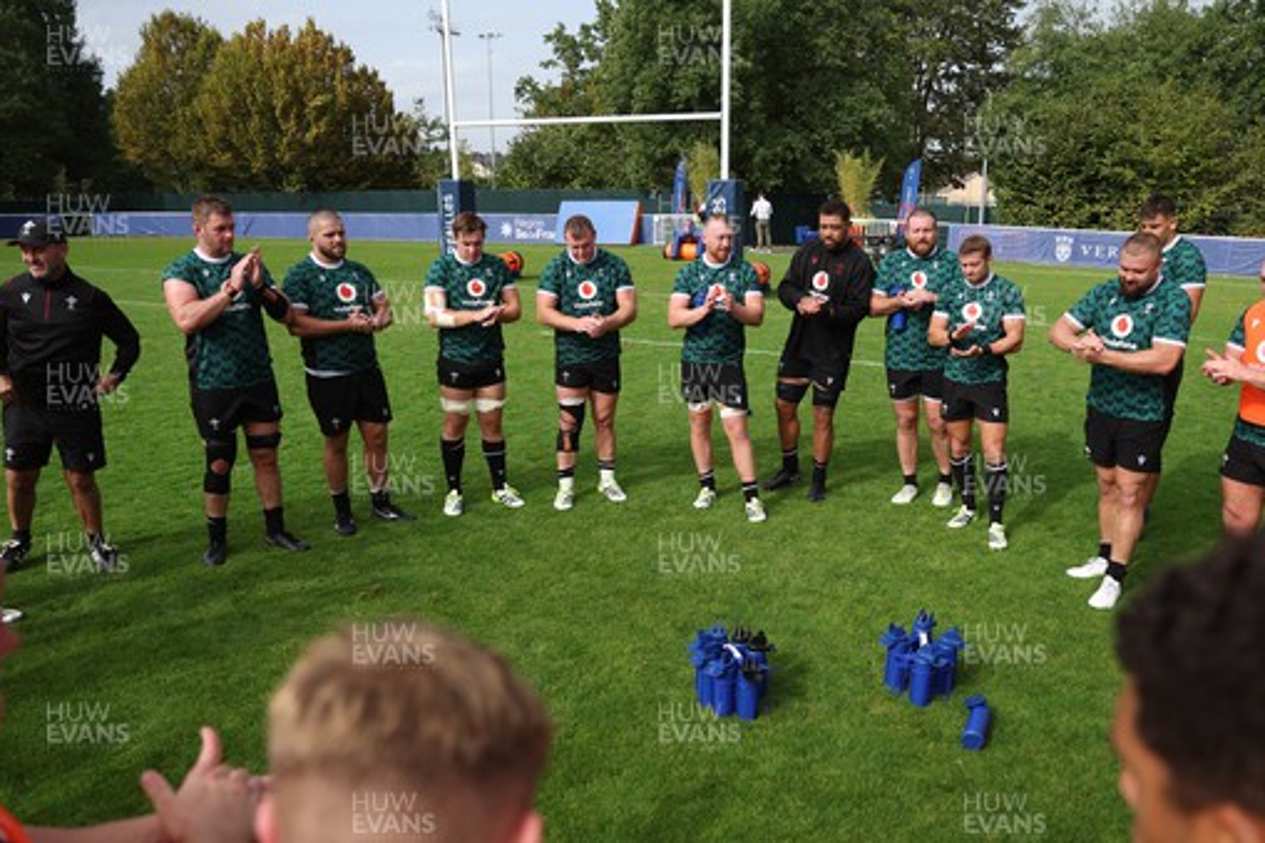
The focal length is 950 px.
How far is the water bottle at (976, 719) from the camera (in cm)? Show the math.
Endpoints: (980, 695), (973, 750)
True size: about 31.2 cm
Size in the image = sqrt((980 - 973)^2 + (750 - 695)^2) = 55 px
Depth = focal length * true size / size in the image = 950 * 31.2 / 55 = 538.9 cm
